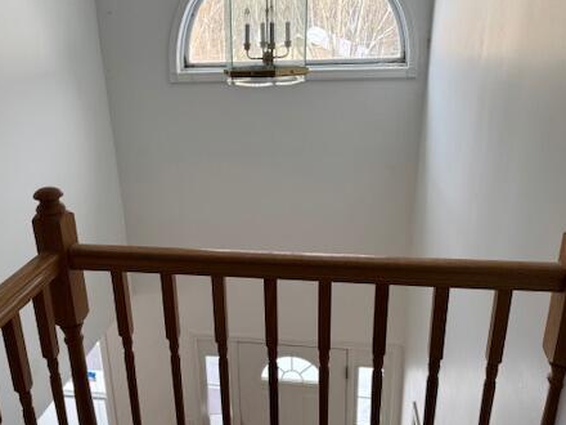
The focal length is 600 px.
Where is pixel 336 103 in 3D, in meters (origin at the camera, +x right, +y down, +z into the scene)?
(0.32, -0.66, 3.72)

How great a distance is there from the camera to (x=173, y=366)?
1.41 meters

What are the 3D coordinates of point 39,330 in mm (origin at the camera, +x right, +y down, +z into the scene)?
(-567, 273, 1344)

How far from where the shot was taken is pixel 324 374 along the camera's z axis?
135 cm

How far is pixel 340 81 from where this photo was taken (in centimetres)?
367

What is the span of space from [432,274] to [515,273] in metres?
0.15

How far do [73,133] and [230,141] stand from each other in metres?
0.98

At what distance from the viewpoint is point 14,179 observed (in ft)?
9.10

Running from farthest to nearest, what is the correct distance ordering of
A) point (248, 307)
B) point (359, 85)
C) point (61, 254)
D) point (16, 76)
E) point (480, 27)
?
point (248, 307) → point (359, 85) → point (16, 76) → point (480, 27) → point (61, 254)

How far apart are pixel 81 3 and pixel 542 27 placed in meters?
2.74

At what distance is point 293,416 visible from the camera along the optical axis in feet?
15.5

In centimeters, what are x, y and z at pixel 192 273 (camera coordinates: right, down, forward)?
(-20, 14, 132)

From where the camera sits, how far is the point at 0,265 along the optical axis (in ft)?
8.72

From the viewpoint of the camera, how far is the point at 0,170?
2.65m

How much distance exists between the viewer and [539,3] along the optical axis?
1576 millimetres

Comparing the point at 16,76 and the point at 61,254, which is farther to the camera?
the point at 16,76

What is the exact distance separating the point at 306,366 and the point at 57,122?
8.56ft

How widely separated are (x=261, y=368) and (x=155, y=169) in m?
1.80

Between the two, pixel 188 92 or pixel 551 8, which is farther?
pixel 188 92

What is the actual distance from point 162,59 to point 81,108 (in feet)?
1.98

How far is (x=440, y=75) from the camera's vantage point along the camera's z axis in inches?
123

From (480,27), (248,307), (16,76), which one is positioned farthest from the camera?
(248,307)

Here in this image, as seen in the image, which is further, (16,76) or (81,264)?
(16,76)
